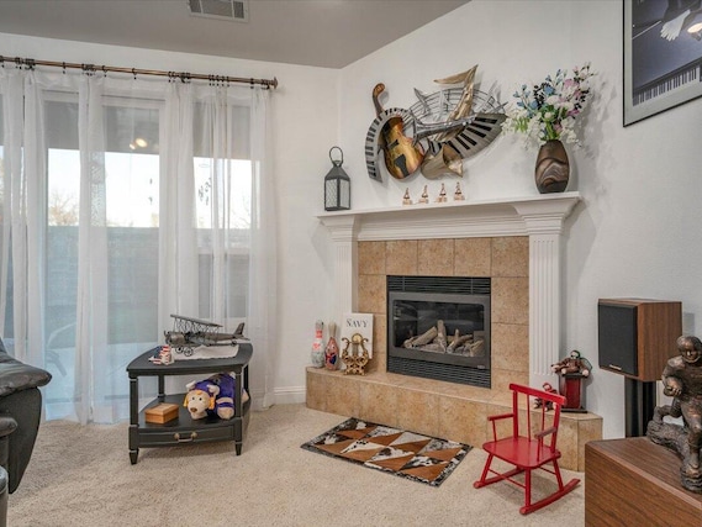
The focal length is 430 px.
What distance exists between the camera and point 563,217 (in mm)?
2419

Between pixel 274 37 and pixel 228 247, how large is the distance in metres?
1.58

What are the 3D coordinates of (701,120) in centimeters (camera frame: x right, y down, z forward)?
(147, -60, 176)

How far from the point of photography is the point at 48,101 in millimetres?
3192

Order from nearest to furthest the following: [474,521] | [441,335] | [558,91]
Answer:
[474,521] < [558,91] < [441,335]

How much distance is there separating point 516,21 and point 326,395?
2849 millimetres

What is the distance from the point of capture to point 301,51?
3354 mm

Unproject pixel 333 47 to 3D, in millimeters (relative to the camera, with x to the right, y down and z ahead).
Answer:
(-128, -1639, 3296)

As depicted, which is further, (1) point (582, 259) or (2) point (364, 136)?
(2) point (364, 136)

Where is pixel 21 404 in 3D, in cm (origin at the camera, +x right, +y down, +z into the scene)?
(-158, 67, 214)

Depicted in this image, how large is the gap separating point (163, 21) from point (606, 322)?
3.25m

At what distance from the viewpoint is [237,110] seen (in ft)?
11.3

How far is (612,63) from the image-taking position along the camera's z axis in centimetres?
223

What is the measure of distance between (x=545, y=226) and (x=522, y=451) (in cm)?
123

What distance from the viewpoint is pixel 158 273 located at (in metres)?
3.29

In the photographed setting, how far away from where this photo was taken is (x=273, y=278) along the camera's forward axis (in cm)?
345

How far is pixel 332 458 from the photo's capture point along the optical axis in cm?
251

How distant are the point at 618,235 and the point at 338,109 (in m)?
2.37

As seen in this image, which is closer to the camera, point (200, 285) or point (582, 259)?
point (582, 259)

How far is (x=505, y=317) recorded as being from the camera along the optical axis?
9.08 feet

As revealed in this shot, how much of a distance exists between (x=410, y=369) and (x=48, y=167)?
9.82 ft

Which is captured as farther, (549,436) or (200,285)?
(200,285)

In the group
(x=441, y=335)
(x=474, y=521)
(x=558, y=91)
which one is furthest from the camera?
(x=441, y=335)
